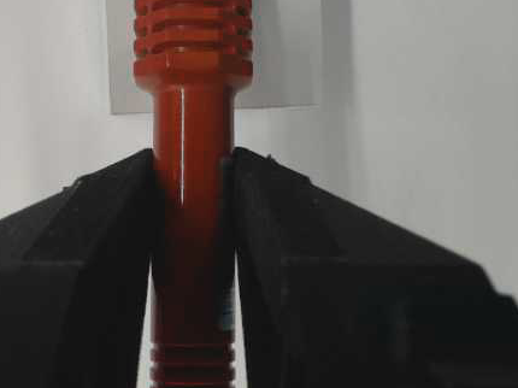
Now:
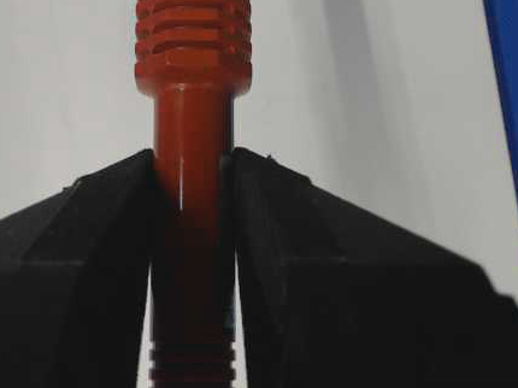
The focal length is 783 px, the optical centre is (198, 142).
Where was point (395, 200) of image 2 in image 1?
out of view
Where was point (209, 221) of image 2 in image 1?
moved
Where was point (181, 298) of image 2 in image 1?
moved
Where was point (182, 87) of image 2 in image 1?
moved
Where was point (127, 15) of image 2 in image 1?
hidden
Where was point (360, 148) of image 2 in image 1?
out of view
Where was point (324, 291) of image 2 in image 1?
on the gripper
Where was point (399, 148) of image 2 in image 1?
out of view
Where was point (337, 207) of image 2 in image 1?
on the gripper
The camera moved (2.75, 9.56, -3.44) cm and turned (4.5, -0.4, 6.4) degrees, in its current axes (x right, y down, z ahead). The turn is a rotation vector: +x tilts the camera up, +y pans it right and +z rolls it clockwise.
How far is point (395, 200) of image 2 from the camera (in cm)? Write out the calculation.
Same point in image 1: out of view, so can't triangulate
Estimated depth ≈ 26.2 cm
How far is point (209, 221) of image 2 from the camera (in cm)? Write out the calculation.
Same point in image 1: it moved, so can't triangulate
Estimated depth ≈ 14.7 cm
